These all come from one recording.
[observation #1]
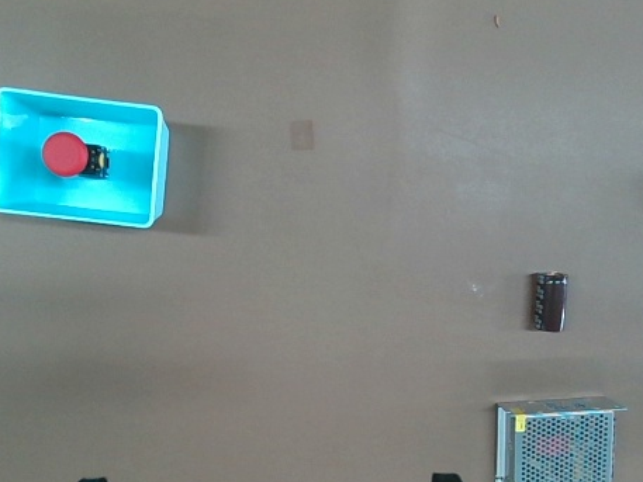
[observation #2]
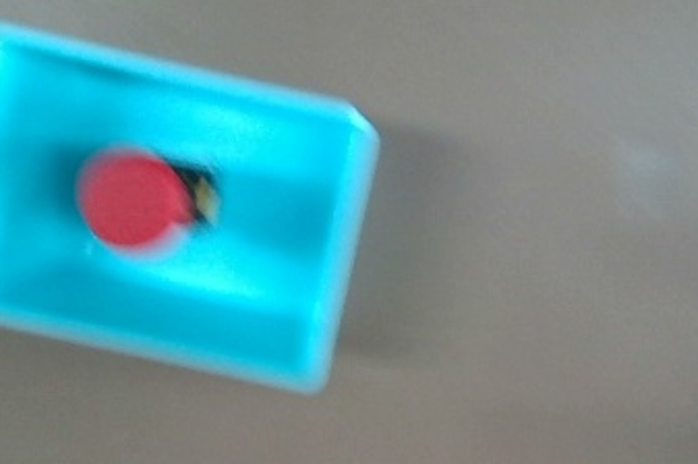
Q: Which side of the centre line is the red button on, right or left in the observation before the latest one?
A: left
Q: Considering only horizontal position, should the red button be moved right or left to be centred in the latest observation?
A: right
